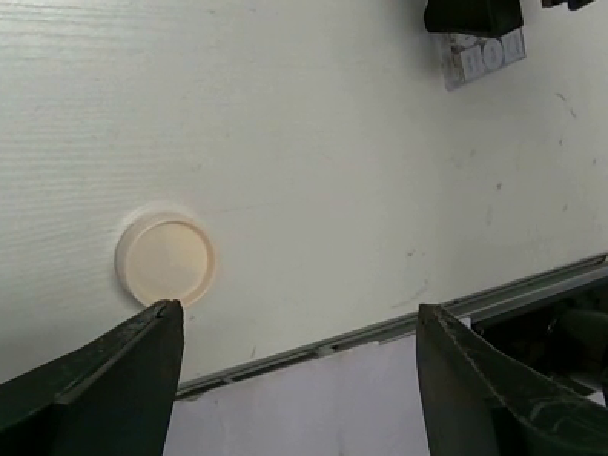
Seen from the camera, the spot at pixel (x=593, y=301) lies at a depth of 20.5 in.
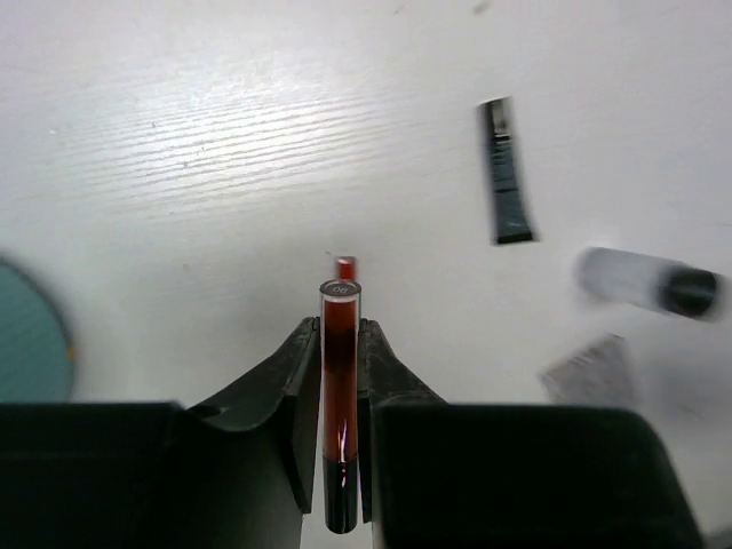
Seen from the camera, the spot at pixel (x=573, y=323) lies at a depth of 13.6 in.
